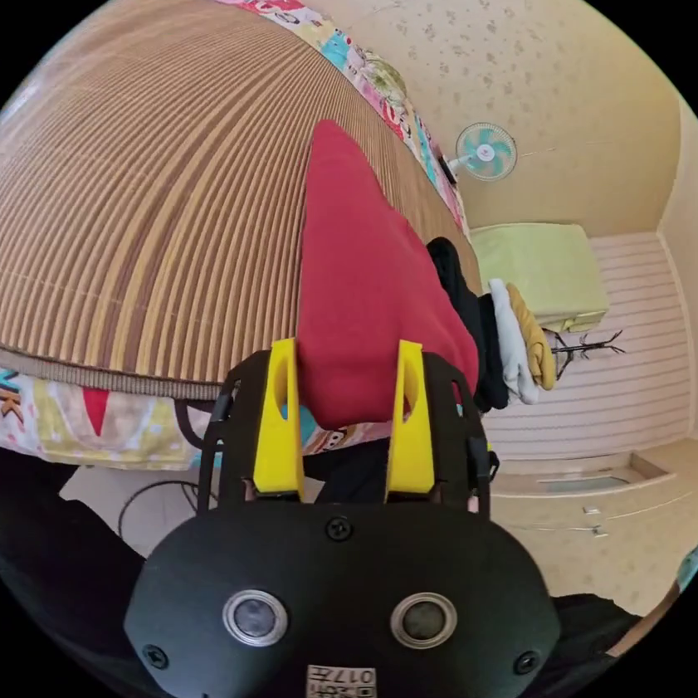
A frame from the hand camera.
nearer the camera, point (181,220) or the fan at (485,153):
Point (181,220)
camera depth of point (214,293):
153 mm
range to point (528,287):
1689 mm
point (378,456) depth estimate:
444 mm
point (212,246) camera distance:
153 mm
